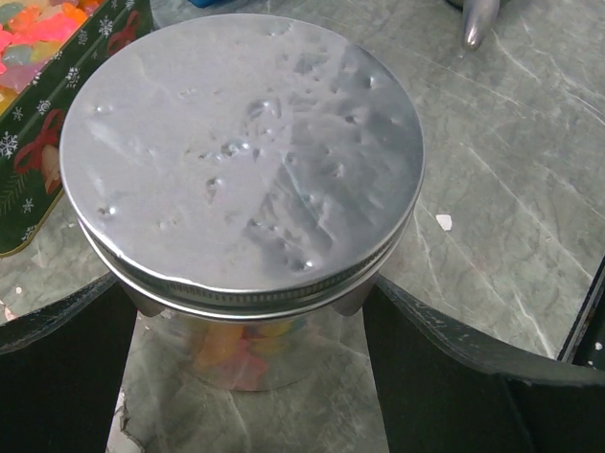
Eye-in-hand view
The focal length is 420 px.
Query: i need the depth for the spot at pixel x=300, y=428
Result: Depth: 0.157 metres.
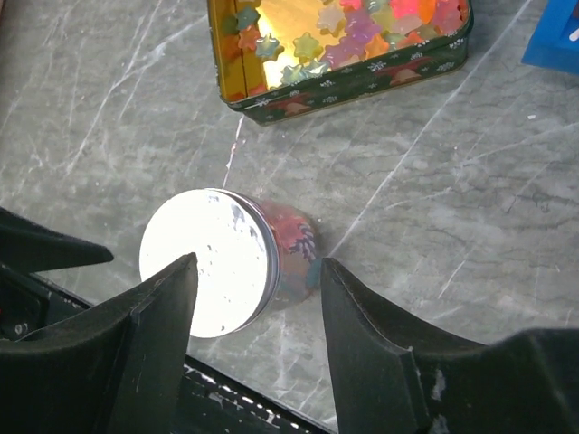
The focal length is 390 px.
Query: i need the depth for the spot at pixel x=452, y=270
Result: Depth: 0.272 metres.
